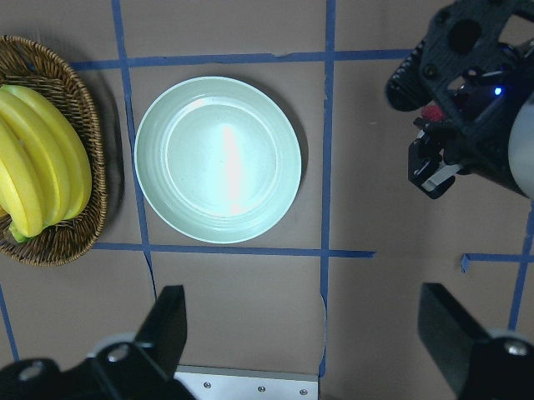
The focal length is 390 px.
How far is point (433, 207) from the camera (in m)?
0.464
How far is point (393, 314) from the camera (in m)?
0.514
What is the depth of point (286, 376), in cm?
56.1
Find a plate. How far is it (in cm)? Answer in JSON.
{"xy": [218, 152], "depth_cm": 46.8}
